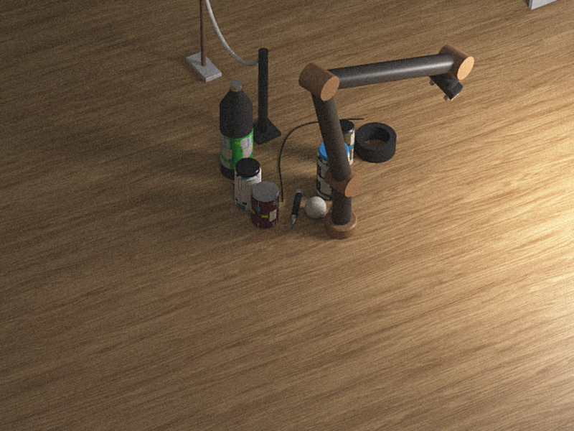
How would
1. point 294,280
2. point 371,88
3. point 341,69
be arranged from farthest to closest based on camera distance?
point 371,88
point 294,280
point 341,69

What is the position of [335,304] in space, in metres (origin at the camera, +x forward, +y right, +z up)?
(4.590, 0.123, -0.226)

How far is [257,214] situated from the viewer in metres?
4.733

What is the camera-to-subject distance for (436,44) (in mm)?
5294

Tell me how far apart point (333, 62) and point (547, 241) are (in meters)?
0.888

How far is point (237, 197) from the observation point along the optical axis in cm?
479.4

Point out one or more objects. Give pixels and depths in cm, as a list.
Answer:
- can [265,205]: 470.1 cm
- marker [295,206]: 480.3 cm

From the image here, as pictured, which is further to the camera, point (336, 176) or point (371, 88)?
point (371, 88)

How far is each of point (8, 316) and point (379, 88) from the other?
4.248ft

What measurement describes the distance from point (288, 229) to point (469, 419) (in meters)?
0.759

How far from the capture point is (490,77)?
17.057 feet

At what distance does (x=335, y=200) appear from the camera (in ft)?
15.351

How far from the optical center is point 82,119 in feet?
16.571

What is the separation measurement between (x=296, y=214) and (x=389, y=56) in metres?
0.709

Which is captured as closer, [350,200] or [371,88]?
[350,200]

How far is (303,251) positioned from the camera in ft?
15.476

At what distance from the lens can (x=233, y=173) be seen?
191.96 inches

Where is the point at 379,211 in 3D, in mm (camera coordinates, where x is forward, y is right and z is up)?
(4821, 247, 10)
